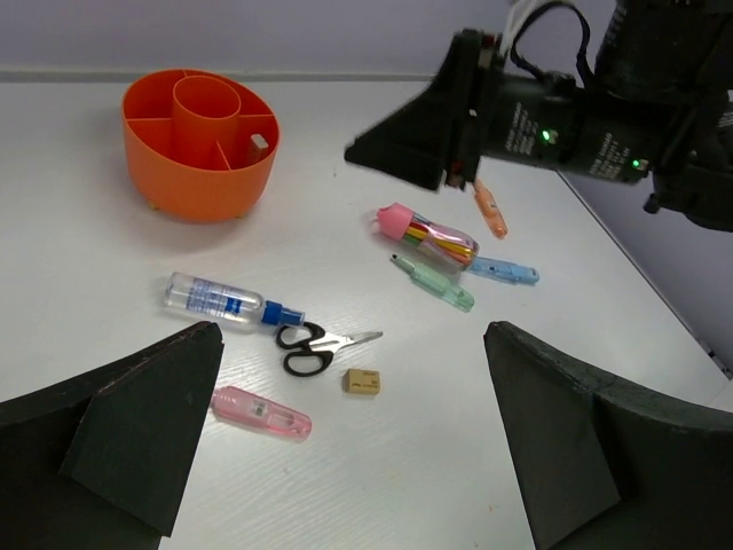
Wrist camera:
How far back from the lens is point 710,143? -> roughly 26.0 cm
What is the true 3D distance from point 349,501 to point 292,238? -> roughly 28.1 cm
From where this photo was taken, how far away is point 292,238? -> roughly 51.5 cm
How far is point 611,319 from me, looking through this camera? -> roughly 65.3 cm
